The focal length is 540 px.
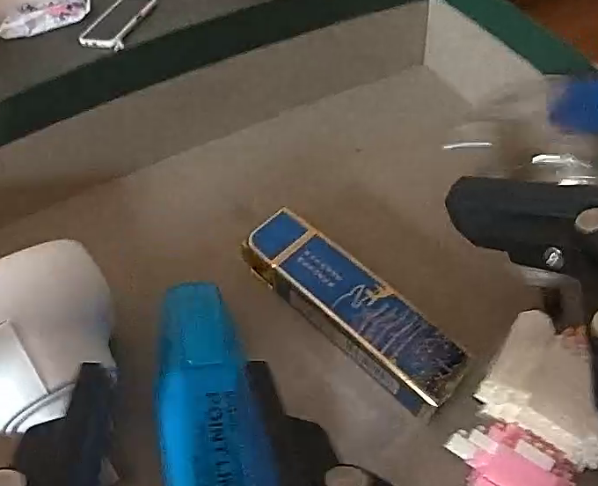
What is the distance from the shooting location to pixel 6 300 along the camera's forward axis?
11.5 centimetres

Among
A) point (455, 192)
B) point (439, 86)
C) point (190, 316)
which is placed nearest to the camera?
point (455, 192)

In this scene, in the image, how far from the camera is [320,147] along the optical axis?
0.210m

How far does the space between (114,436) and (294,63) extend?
0.150 m

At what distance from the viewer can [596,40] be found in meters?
1.510

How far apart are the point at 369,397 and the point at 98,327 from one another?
0.255 feet

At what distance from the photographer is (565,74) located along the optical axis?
0.168 m

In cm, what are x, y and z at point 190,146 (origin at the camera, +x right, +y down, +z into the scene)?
(-4.2, -3.8, 20.9)

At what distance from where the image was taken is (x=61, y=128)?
0.574ft

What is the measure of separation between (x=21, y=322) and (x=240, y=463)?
0.210ft

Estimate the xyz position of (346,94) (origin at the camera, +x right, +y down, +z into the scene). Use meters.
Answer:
(0.022, -0.063, 0.228)

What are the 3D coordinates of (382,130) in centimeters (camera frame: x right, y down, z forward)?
(3.5, -4.5, 21.5)

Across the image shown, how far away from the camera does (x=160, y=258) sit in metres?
0.179

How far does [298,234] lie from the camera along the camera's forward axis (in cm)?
16.5

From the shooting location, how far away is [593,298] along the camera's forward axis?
0.266 feet

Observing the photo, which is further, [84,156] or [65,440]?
[84,156]

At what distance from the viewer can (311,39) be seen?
203 mm

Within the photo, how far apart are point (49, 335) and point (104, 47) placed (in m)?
0.826

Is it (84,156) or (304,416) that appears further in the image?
(84,156)

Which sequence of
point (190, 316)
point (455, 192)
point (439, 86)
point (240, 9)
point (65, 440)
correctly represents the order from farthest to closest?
1. point (439, 86)
2. point (240, 9)
3. point (190, 316)
4. point (455, 192)
5. point (65, 440)

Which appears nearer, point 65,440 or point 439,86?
point 65,440

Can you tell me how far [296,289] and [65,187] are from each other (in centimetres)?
10.1

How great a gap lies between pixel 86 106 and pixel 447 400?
0.495ft
